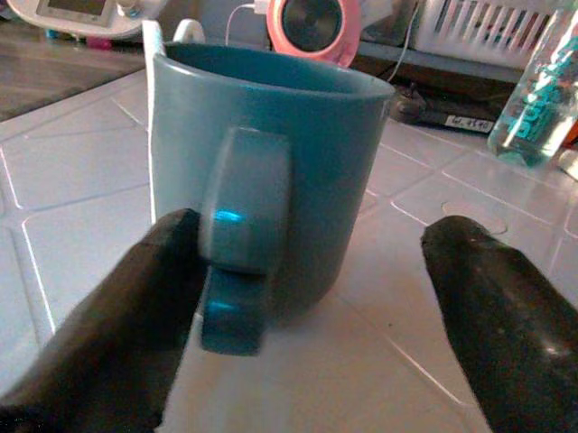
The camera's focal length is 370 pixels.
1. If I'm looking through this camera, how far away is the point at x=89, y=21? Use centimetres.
50.1 centimetres
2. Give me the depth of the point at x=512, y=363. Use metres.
0.064 metres
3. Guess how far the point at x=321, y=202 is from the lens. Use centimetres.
10.3 centimetres
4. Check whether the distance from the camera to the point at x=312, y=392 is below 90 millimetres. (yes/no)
no
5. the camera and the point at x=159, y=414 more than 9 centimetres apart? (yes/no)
no
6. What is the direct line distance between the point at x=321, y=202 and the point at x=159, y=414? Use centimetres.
6.3 centimetres
